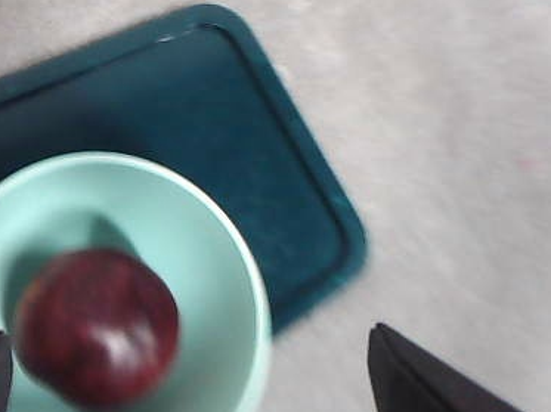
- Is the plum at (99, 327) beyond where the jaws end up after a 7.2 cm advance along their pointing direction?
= yep
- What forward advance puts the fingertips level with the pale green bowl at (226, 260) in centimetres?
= 13.7
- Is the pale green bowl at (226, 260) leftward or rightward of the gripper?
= right
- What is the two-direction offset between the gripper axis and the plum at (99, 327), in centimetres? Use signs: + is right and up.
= (-3.5, -6.5)
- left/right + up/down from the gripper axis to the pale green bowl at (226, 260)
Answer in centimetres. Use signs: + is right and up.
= (1.3, -5.2)
